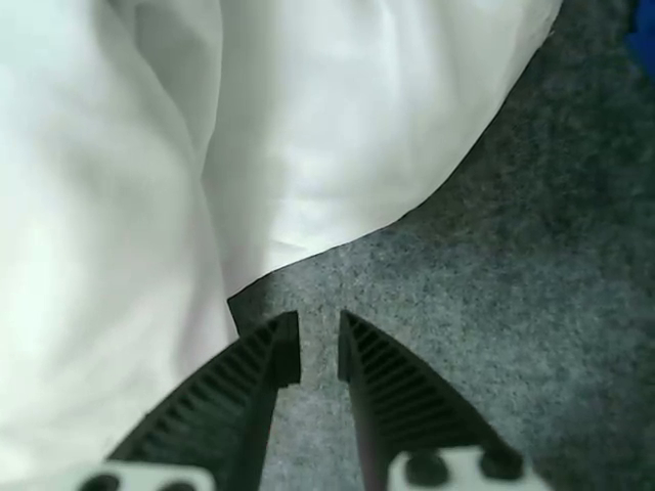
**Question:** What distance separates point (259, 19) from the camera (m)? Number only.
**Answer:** 0.148

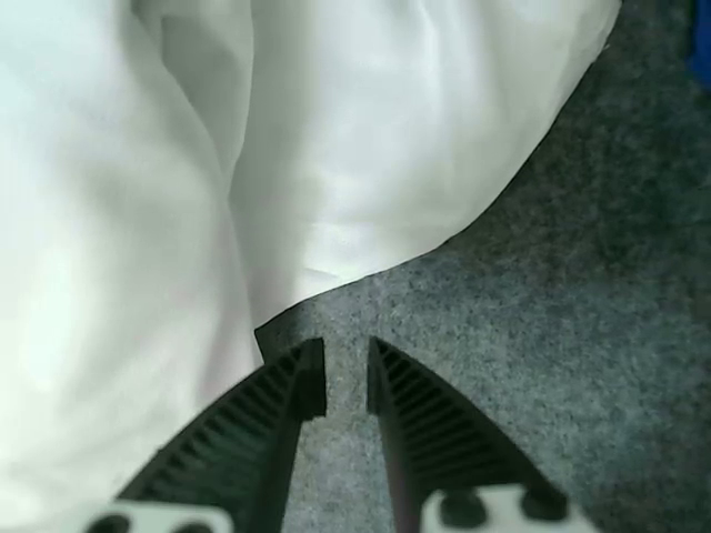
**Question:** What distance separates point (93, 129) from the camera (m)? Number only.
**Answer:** 0.095

